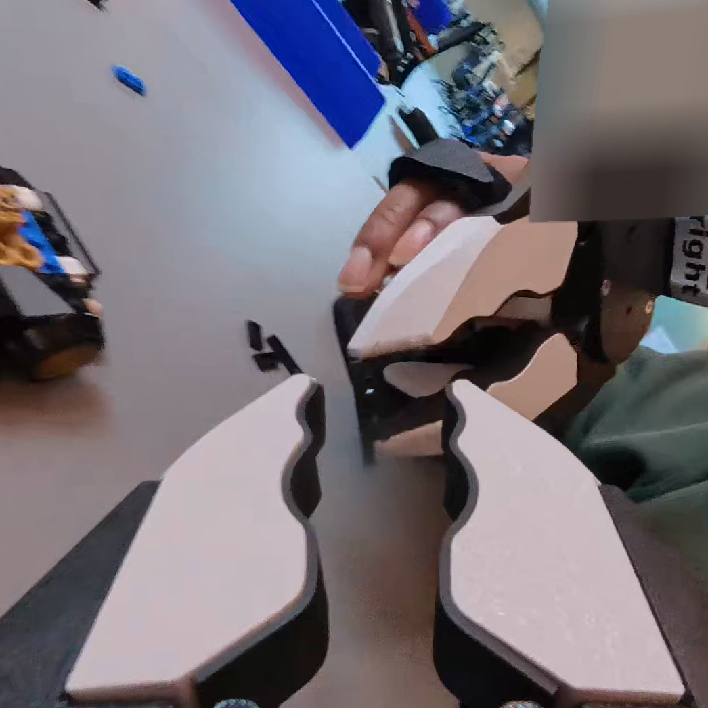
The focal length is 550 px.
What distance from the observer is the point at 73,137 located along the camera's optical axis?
0.270 m

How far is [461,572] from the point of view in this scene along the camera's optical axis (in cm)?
7.2

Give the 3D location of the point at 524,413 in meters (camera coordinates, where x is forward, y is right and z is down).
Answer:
(0.185, 0.060, 0.022)

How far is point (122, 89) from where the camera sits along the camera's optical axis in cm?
32.9

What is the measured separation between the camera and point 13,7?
0.293m

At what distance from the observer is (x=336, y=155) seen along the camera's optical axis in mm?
599

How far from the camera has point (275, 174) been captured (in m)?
0.435

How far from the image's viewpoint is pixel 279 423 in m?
0.107

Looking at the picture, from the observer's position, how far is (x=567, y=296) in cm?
20.2

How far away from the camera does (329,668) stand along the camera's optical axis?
0.647 ft

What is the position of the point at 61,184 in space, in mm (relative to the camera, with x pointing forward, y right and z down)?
(245, -119, -67)

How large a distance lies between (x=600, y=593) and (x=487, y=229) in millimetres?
111

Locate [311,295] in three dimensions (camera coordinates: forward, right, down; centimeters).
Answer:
(36.9, -2.5, -3.5)

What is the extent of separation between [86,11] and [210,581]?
37.8cm
